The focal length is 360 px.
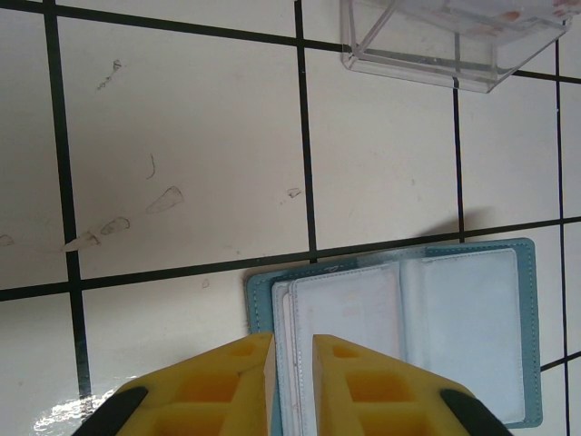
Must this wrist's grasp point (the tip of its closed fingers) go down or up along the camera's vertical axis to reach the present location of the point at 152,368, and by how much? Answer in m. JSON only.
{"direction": "down", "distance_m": 0.025}

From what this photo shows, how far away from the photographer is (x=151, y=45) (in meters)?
0.14

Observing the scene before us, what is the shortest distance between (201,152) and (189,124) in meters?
0.01

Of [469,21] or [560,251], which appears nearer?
[469,21]

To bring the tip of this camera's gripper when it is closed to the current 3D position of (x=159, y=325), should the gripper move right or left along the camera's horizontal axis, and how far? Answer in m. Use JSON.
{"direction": "left", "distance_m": 0.054}

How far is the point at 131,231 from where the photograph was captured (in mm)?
140

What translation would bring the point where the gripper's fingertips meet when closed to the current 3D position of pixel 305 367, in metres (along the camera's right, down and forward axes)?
(0.006, 0.034, 0.071)

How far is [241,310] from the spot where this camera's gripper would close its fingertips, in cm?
6.8

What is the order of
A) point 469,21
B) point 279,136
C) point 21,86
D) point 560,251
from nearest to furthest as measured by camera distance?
point 21,86 < point 279,136 < point 469,21 < point 560,251

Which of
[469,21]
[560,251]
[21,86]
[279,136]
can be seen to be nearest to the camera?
[21,86]

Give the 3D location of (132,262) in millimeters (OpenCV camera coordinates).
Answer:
(-61, 17, 140)

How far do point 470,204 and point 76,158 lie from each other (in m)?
0.21

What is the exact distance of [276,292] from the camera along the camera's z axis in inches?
6.30

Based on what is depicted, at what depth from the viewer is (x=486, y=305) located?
0.19 metres

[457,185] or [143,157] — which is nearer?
[143,157]

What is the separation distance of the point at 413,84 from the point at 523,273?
0.12m

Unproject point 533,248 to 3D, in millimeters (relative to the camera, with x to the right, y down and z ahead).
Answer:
(130, 15, 190)

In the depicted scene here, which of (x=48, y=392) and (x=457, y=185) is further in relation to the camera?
(x=457, y=185)

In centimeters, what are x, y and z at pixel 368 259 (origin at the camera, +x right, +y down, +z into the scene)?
(4.1, 2.0, 18.4)

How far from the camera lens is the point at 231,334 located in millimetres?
157

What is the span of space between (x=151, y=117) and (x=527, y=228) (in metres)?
0.24

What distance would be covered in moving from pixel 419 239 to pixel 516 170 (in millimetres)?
93

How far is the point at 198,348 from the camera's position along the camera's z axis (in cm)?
15.1

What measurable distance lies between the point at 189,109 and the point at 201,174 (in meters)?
0.03

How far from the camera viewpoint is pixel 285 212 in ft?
0.54

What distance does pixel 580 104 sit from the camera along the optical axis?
0.849 feet

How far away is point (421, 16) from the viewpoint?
19.6cm
